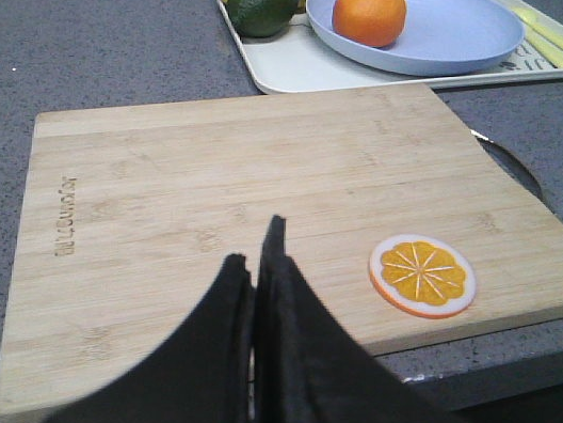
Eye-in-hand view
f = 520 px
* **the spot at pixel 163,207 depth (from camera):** 326 mm
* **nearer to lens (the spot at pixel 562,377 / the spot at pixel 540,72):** the spot at pixel 562,377
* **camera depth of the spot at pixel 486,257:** 317 mm
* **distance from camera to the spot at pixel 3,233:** 322 mm
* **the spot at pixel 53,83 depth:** 457 mm
